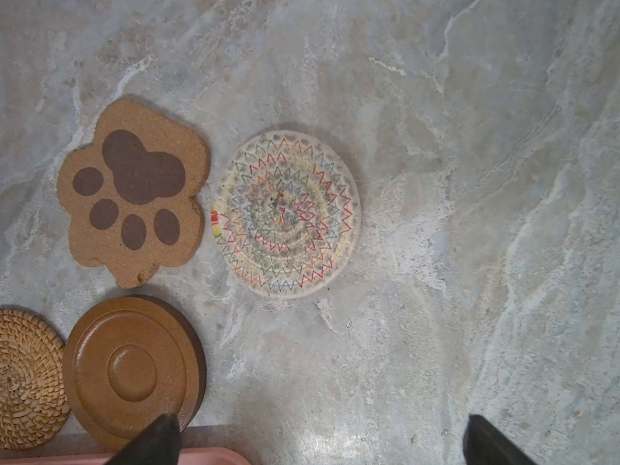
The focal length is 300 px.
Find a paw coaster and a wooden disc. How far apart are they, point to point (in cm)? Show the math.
Paw coaster: pixel (131, 179), depth ≈ 22.6 cm
Wooden disc: pixel (134, 355), depth ≈ 23.2 cm
Difference in the image plane ≈ 12.4 cm
Depth difference = 23.2 - 22.6 = 0.6 cm
Straight-line distance = √(difference in the image plane² + depth difference²) = √(12.4² + 0.6²) = 12.4 cm
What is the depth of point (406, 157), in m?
0.21
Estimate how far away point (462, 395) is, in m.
0.21
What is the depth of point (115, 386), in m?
0.23
